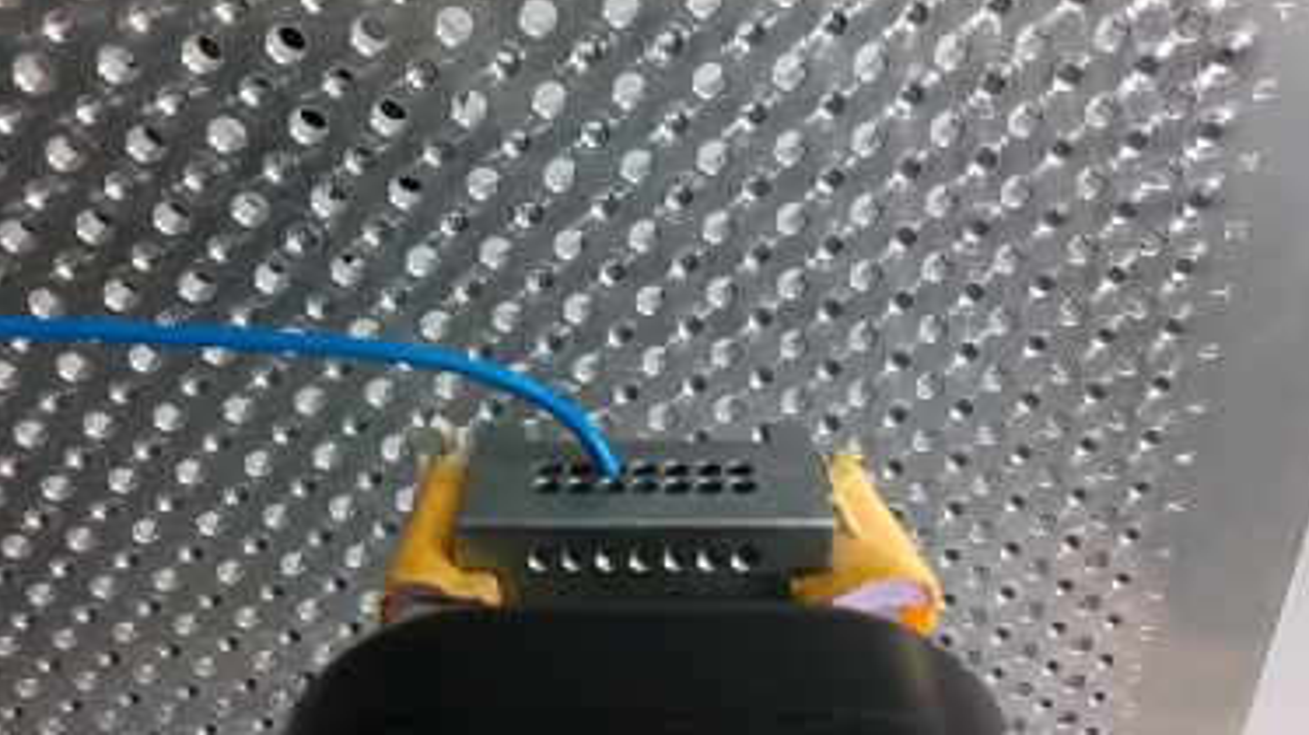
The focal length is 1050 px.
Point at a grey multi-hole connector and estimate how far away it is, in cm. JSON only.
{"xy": [712, 516], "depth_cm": 12.2}
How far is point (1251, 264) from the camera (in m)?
0.301
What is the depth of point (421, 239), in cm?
28.0
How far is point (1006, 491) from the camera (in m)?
0.339
